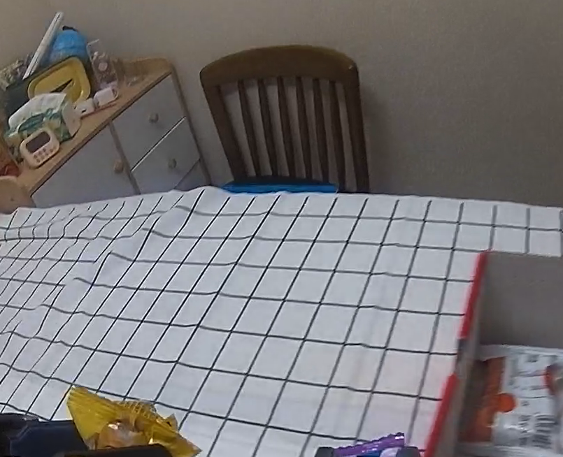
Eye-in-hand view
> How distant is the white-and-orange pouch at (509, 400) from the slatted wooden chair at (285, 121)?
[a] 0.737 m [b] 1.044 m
b
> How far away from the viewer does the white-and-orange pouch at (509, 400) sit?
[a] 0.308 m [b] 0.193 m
a
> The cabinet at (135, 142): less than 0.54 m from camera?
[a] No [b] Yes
a
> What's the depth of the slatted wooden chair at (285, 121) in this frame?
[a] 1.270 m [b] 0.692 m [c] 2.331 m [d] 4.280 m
a
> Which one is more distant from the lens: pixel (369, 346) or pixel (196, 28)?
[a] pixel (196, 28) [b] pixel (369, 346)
a
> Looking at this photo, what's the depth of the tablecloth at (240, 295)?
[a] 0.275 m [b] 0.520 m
b
